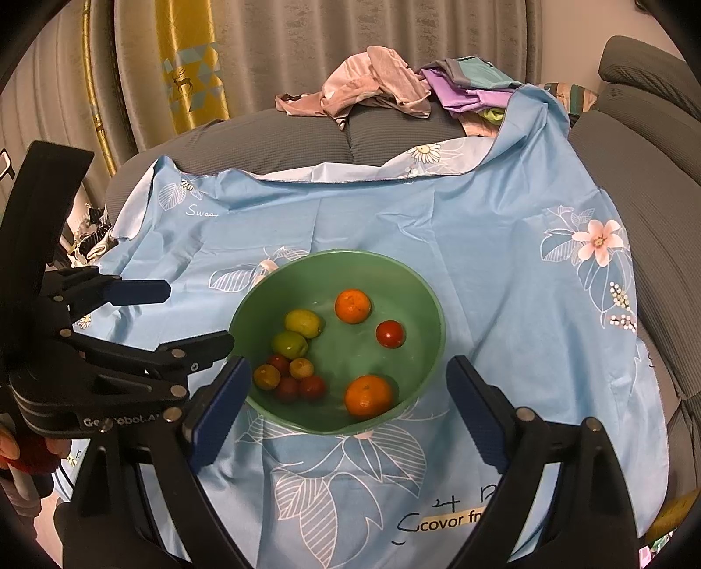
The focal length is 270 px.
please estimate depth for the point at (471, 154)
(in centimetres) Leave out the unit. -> 46.6
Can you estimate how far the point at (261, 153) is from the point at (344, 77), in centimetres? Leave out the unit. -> 26.6
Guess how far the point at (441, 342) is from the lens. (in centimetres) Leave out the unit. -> 21.0
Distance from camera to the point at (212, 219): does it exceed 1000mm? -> No.
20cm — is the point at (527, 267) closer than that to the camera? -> No.
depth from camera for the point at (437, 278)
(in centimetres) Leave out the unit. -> 37.4
